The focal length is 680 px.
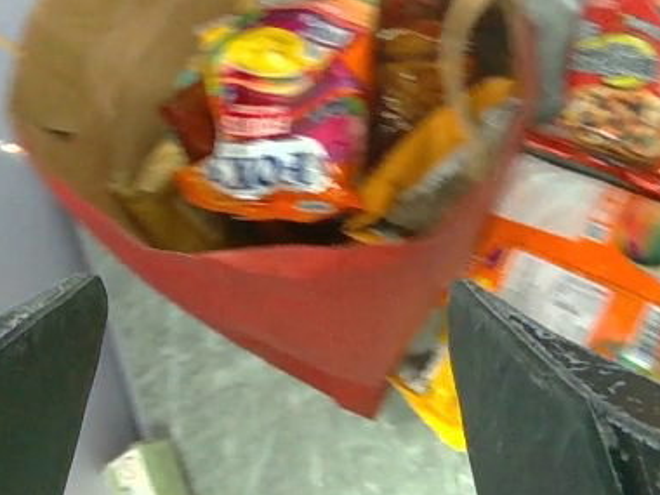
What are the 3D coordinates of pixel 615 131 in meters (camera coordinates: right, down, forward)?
(0.185, -0.076, 0.445)

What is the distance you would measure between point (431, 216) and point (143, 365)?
315mm

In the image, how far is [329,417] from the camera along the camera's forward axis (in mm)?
517

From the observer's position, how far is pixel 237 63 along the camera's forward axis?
16.00 inches

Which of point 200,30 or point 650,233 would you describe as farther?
point 200,30

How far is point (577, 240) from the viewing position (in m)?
0.432

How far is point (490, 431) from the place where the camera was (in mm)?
127

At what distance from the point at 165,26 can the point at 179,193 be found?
124 mm

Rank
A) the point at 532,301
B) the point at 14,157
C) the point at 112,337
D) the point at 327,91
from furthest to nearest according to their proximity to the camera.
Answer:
the point at 14,157 → the point at 112,337 → the point at 532,301 → the point at 327,91

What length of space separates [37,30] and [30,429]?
37.0 cm

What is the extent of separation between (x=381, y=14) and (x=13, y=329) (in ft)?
1.131

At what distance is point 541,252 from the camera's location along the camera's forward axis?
17.24 inches

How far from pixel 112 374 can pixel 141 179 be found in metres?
0.253

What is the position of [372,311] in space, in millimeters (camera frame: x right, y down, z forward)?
(20, 30, 322)

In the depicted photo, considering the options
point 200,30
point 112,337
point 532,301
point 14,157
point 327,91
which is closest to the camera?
point 327,91

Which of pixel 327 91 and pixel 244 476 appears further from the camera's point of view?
pixel 244 476

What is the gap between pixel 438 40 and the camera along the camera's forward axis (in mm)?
417

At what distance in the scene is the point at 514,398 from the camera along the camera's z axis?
114 millimetres

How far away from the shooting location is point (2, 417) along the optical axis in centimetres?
10.3

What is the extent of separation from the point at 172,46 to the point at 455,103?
0.723ft

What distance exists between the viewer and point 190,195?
0.427m

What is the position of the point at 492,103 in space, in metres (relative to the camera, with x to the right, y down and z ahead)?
(0.087, -0.077, 0.364)

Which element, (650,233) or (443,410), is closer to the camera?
(650,233)
